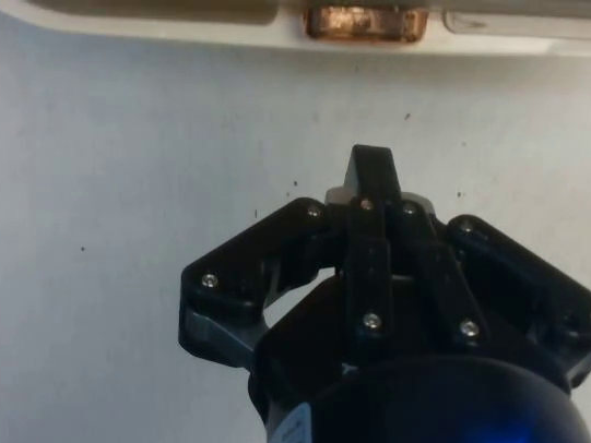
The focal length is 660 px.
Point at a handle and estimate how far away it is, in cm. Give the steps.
Position in the image: (366, 22)
Opposite edges: (306, 22), (425, 26)
Size in pixels = √((425 − 306)² + (26 − 22)²) = 119 px
Real size ≈ 4.3 cm
Depth = focal length × real size ÷ size in pixels = 660 × 4.3 ÷ 119 = 23.8 cm
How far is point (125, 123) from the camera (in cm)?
40.4
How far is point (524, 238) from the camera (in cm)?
42.5
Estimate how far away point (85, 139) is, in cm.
40.8
